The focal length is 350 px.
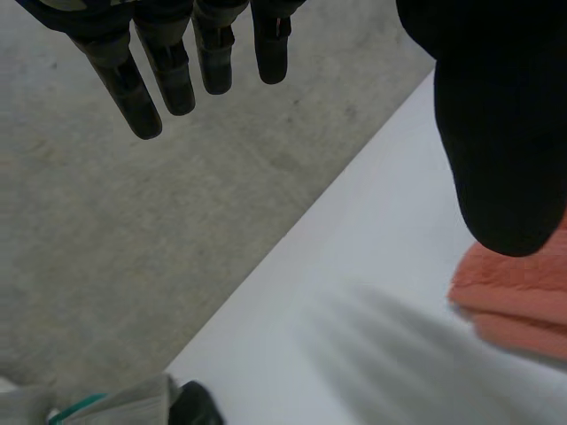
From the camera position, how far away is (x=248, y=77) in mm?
661

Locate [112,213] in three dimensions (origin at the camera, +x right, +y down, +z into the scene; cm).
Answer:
(-30.1, -0.3, 60.8)

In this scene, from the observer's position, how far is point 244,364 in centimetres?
43.7

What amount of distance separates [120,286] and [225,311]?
19.2 cm

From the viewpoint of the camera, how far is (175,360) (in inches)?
25.29

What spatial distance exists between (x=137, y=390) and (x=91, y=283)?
320mm

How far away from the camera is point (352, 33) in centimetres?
71.7

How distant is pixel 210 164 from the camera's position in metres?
0.652

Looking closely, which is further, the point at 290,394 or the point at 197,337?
the point at 197,337

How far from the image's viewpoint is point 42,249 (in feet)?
1.900

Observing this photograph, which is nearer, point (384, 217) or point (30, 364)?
point (384, 217)

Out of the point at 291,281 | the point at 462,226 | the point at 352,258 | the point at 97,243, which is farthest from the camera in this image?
the point at 97,243

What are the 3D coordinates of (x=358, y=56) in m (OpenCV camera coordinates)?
(0.155, -0.334, 0.725)

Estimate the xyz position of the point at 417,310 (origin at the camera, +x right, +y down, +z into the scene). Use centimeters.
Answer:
(11.2, 7.9, 29.0)

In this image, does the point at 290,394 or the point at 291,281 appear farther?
the point at 291,281

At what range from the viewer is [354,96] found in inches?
28.70

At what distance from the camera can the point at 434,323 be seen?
0.268 meters

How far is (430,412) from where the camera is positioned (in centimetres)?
22.2

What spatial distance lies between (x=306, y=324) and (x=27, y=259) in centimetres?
48.9

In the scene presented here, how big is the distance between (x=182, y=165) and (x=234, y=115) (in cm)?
13.5

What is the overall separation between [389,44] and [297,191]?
380 mm

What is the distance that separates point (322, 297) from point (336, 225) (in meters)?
0.155

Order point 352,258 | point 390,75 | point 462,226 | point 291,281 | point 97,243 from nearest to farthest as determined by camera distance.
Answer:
point 462,226 → point 352,258 → point 291,281 → point 97,243 → point 390,75
